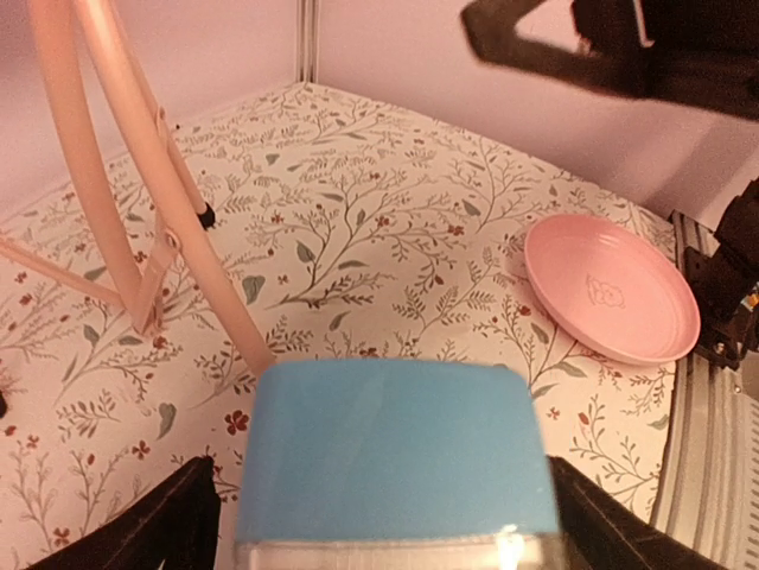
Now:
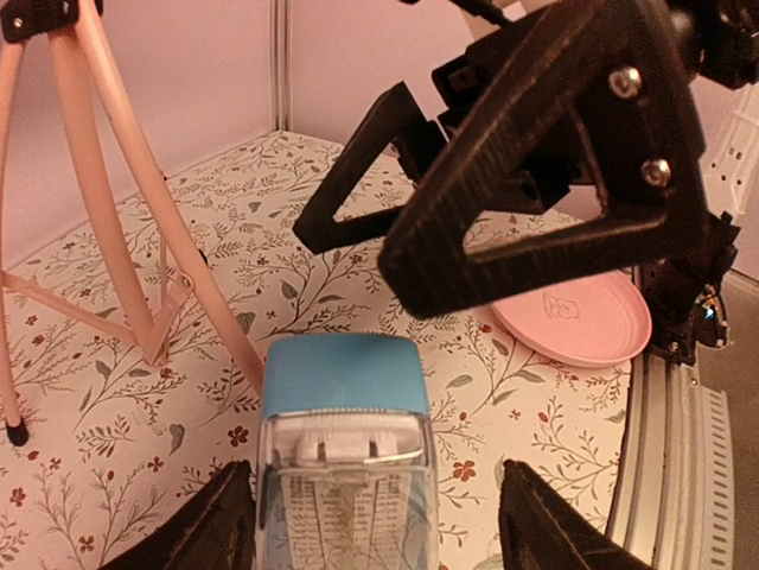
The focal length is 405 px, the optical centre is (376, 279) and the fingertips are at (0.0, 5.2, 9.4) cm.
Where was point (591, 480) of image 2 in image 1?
[630, 494]
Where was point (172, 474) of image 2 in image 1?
[159, 463]
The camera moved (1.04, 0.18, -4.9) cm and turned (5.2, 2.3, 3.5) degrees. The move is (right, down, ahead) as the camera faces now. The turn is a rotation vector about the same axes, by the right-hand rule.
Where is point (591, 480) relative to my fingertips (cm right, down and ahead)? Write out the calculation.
In image 1: (630, 494)
Lens distortion: too large to triangulate
Depth ≈ 25.7 cm
Right of the camera ≈ 16.7 cm
Down from the camera ≈ 15.5 cm
From the fingertips = (right, down, depth) - fingertips = (16.7, 15.5, 25.7) - (0.0, 5.2, 9.4) = (16.7, 10.3, 16.3) cm
Would closing now pinch that exact spot? no
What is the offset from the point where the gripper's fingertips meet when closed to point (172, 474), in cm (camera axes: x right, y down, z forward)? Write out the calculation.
In image 1: (159, 463)
Lens distortion: large, but it has little effect on this depth
With the camera's turn undone = (159, 463) rotated by (-5.2, -2.3, -3.5) degrees = (140, 529)
Parallax in y = 529 - 474 = 55 px
Pixels from centre = 529 - 279 = 250 px
Depth = (focal length * move down - pixels from centre * move ahead) / parallax = (405 * 0.18 - 250 * (-4.9)) / 55 = (72.9 - (-1225)) / 55 = 1297.9 / 55 = 23.6 cm
Right of the camera ≈ -14.3 cm
Down from the camera ≈ 13.6 cm
From the fingertips = (right, down, depth) - fingertips = (-14.3, 13.6, 23.6) - (0.0, 5.2, 9.4) = (-14.3, 8.4, 14.2) cm
Would closing now pinch that exact spot? no
